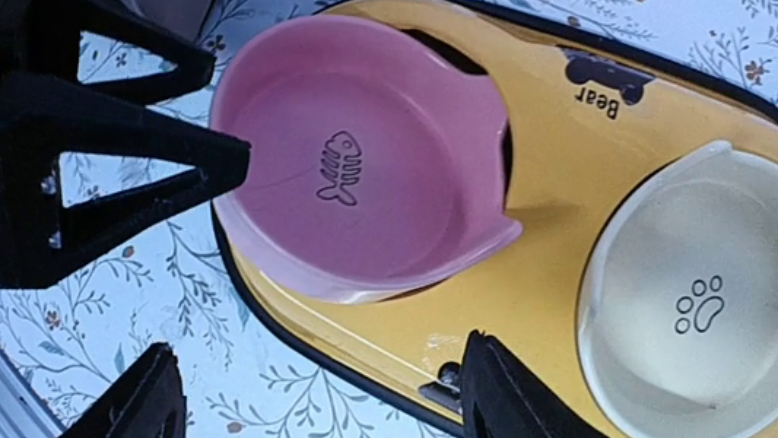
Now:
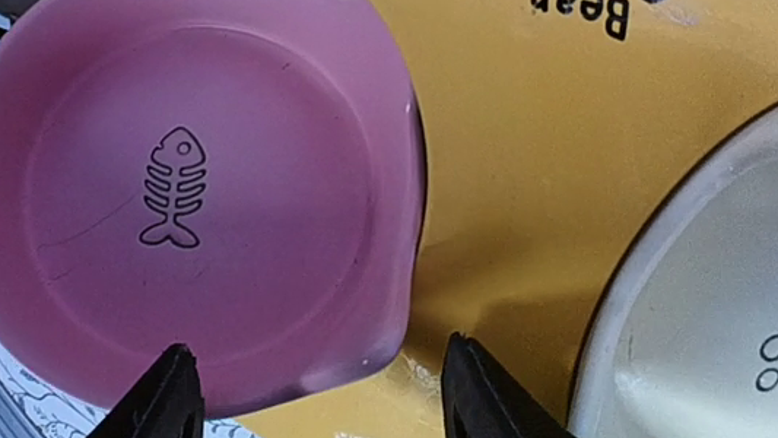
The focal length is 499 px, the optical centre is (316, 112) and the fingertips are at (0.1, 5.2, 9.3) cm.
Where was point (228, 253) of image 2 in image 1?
[375, 212]
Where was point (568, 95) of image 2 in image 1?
[588, 142]
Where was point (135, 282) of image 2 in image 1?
[312, 221]
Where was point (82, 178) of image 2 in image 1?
[277, 150]
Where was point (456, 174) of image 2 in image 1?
[529, 172]
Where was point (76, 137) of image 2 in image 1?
[276, 123]
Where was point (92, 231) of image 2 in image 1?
[283, 184]
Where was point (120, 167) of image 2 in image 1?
[303, 147]
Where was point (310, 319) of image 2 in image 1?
[428, 252]
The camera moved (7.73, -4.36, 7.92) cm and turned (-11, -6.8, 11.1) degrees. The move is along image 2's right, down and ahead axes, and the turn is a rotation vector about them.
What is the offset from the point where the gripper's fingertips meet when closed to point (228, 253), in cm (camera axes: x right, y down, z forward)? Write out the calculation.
In image 1: (375, 212)
Lens distortion: small
Corrected for the turn = (375, 212) rotated by (11, 6.8, -11.1) degrees = (444, 98)
Disparity in x = 444 - 228 = 216 px
Pixels from centre = 444 - 316 = 128 px
Depth = (focal length × move right - pixels from centre × move ahead) / disparity = (499 × 7.73 - 128 × 7.92) / 216 = (3857.27 - 1013.76) / 216 = 2843.51 / 216 = 13.2 cm
Right of the camera ≈ -2.4 cm
Down from the camera ≈ 3.9 cm
From the fingertips = (right, down, depth) - fingertips = (-2.4, 3.9, 13.2) - (0.1, 5.2, 9.3) = (-2.5, -1.3, 3.9) cm
Would closing now pinch that exact spot? no
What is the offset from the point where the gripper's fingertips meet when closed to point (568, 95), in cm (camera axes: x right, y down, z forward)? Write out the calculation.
In image 1: (588, 142)
Lens distortion: significant, but it mostly cancels in the depth
Corrected for the turn = (588, 142) rotated by (11, 6.8, -11.1) degrees = (667, -20)
Disparity in y = -20 - 95 = -115 px
Pixels from centre = -20 - 112 = -132 px
Depth = (focal length × move down - pixels from centre × move ahead) / disparity = (499 × (-4.36) - (-132) × 7.92) / (-115) = (-2175.64 - (-1045.44)) / (-115) = -1130.2 / (-115) = 9.8 cm
Right of the camera ≈ 5.5 cm
Down from the camera ≈ -0.4 cm
From the fingertips = (right, down, depth) - fingertips = (5.5, -0.4, 9.8) - (0.1, 5.2, 9.3) = (5.4, -5.6, 0.5) cm
Would closing now pinch that exact spot? no
